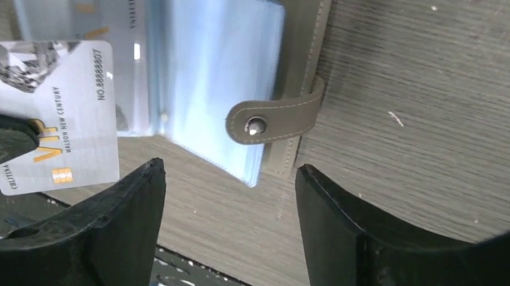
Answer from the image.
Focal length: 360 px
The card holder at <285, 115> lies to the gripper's right.
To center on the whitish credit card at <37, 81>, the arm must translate left.
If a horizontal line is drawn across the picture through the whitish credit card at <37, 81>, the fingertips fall below it.
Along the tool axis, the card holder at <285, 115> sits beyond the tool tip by 0.02 m.
